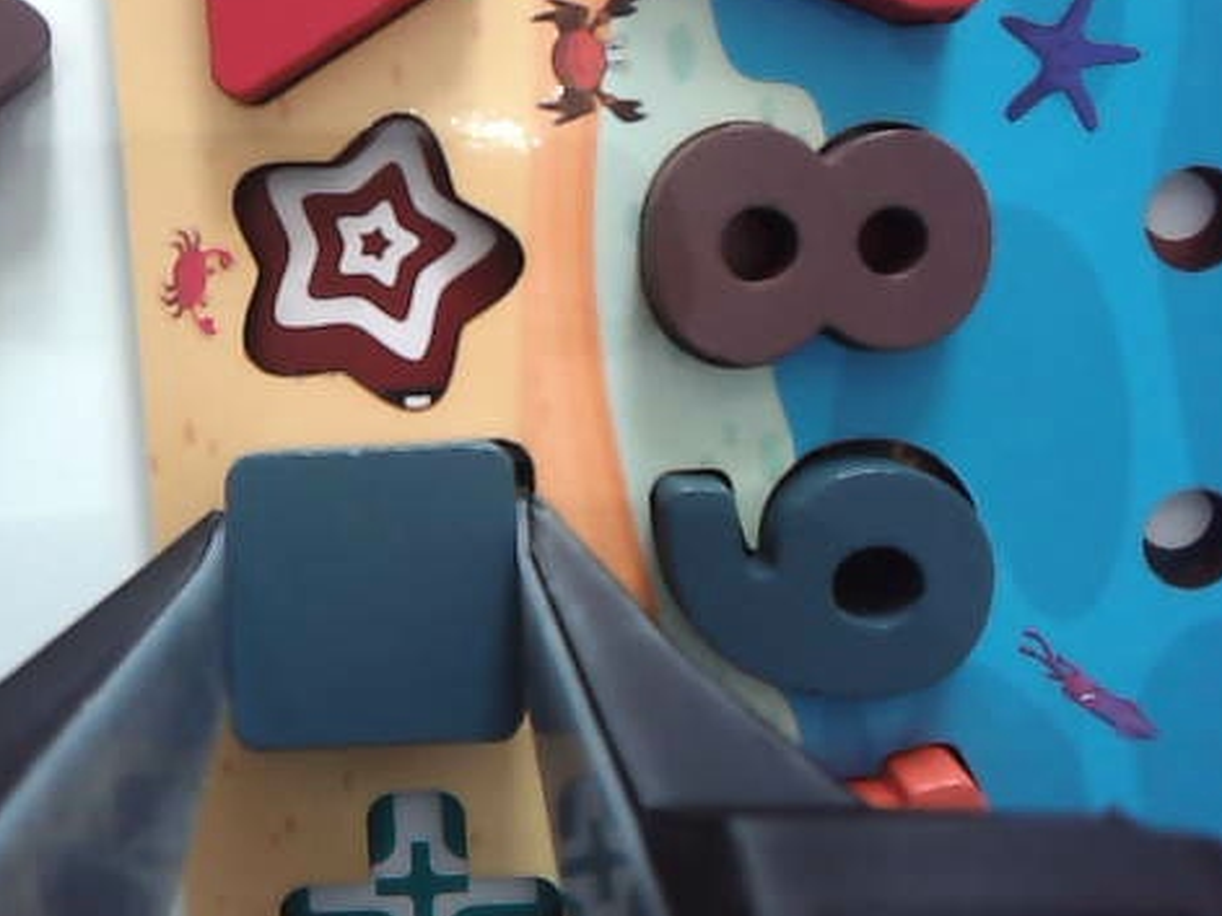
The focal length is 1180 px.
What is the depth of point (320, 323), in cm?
13.7
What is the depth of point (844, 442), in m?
0.14
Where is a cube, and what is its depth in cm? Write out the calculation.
Location: (374, 587)
Edge pixels: (376, 450), (376, 746)
Apparent size = 746 - 450 = 296 px
True size ≈ 2.9 cm
Depth = focal length · true size / apparent size = 1180 · 2.9 / 296 = 11.6 cm
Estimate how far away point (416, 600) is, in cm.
11.7
